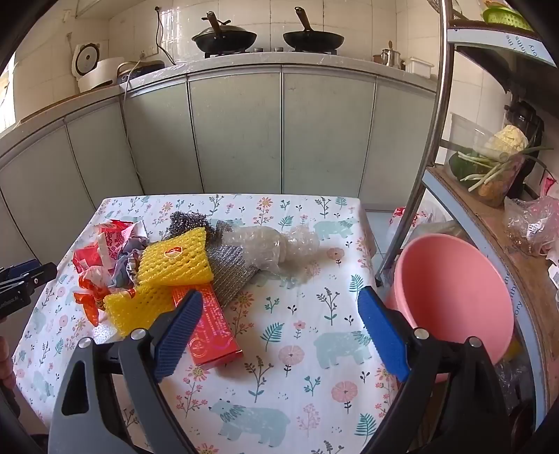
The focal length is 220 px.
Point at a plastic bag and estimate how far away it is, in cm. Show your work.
Location: (266, 248)
Endpoints: (270, 227), (271, 272)
Span in pixels = √((271 − 270)² + (272 − 227)²) = 45 px
Physical span ≈ 4.8 cm
Distance from the camera = focal length × physical span / span in pixels = 220 × 4.8 / 45 = 23.5 cm
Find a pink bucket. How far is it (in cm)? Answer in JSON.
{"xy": [447, 289], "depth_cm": 29.9}
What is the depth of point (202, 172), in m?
0.966
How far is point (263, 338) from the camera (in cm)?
18.6
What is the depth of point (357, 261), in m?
0.247
